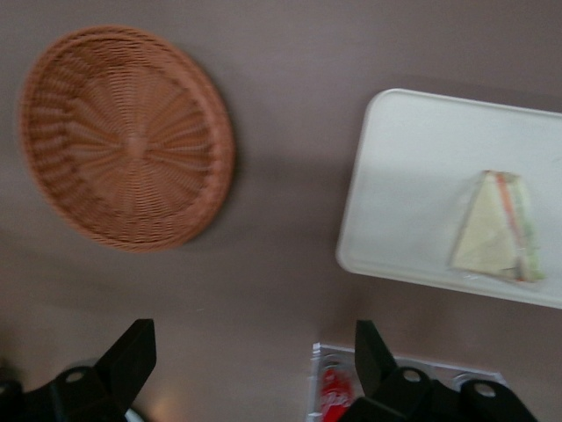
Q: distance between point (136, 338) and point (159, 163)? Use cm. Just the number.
40.2
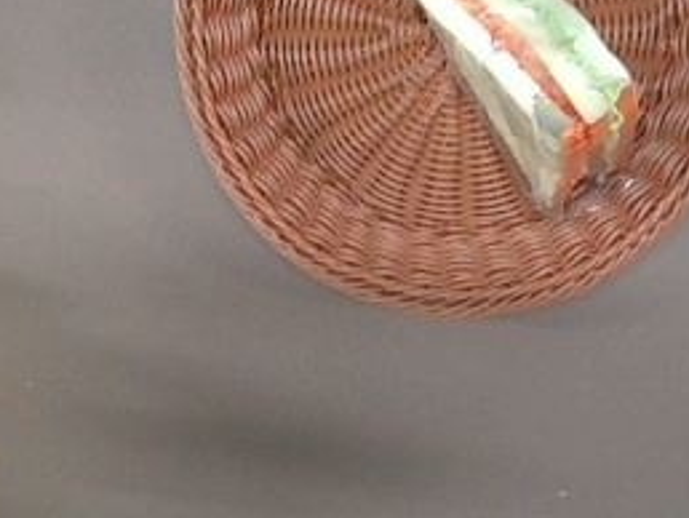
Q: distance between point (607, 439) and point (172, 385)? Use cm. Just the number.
27.4
